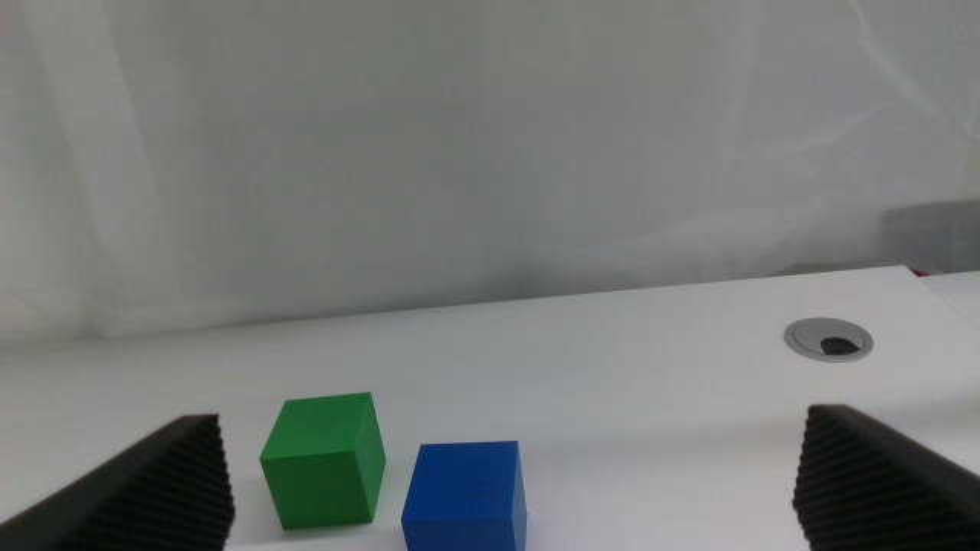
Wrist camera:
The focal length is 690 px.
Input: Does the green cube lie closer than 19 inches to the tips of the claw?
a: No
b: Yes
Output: b
